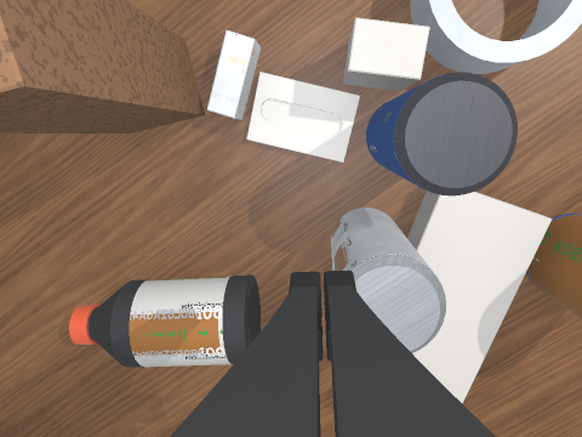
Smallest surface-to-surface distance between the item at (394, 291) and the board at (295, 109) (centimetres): 3.7 cm
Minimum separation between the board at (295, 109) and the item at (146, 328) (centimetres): 9.8 cm
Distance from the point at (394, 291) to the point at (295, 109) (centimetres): 16.6 cm
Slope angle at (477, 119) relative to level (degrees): 0 degrees
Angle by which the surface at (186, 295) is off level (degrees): 58 degrees
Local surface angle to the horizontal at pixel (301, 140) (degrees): 0 degrees
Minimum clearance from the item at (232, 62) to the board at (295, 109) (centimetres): 0.5 cm
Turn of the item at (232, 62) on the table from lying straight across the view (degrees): 74 degrees
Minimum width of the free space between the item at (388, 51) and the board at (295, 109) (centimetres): 0.6 cm
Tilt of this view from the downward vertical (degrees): 13 degrees
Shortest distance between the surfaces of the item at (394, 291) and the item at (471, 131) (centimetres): 3.1 cm
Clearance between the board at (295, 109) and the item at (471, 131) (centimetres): 1.1 cm
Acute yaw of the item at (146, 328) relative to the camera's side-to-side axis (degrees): 4 degrees
